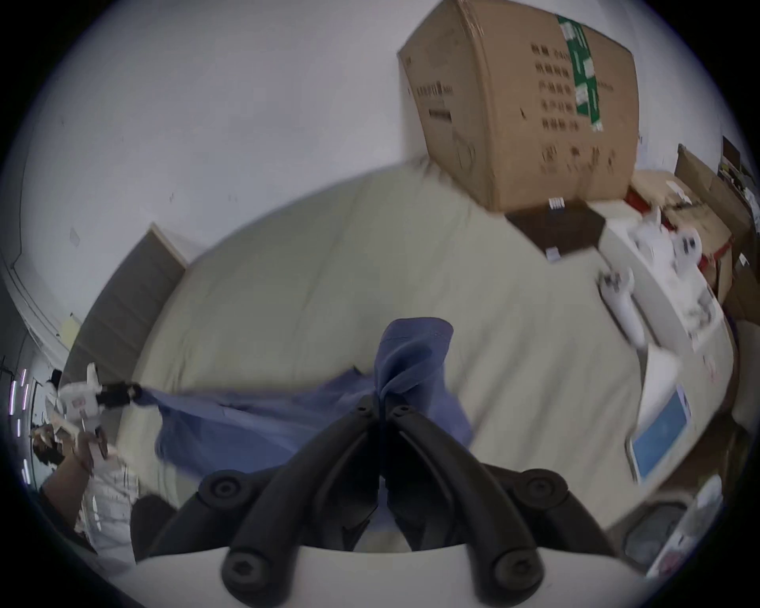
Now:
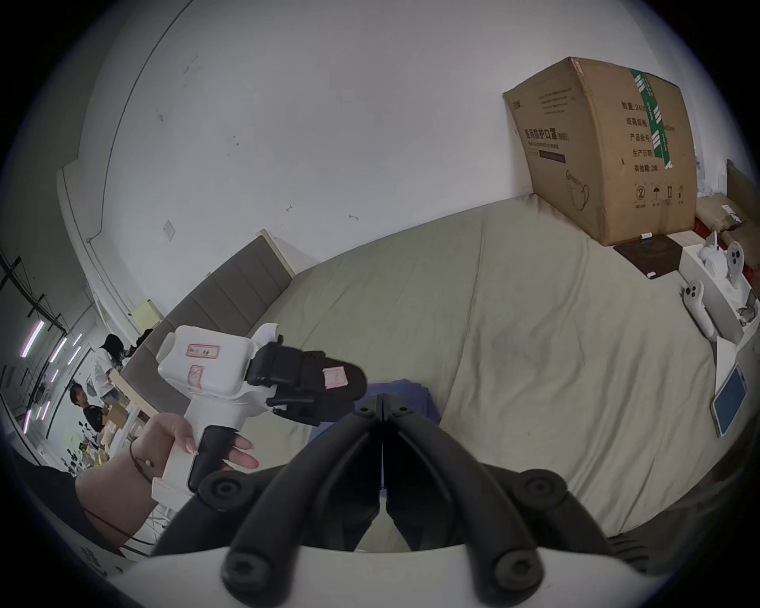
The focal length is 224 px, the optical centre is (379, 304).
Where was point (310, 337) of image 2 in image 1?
[185, 340]
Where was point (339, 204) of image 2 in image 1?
[218, 185]
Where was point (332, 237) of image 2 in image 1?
[217, 221]
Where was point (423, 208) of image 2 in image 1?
[304, 180]
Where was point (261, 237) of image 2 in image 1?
[150, 232]
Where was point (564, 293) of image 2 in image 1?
[419, 278]
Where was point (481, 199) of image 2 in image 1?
[367, 165]
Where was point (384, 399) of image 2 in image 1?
on the gripper
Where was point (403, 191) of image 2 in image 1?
[281, 164]
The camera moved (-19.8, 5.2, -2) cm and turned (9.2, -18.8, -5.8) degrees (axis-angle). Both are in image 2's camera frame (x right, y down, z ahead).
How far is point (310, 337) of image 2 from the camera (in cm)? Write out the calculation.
Same point in image 1: (185, 340)
Lens distortion: too large to triangulate
Depth by eye ~ 69.3 cm
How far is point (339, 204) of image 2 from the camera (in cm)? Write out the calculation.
Same point in image 1: (218, 185)
Lens distortion: too large to triangulate
Depth by eye ~ 111.9 cm
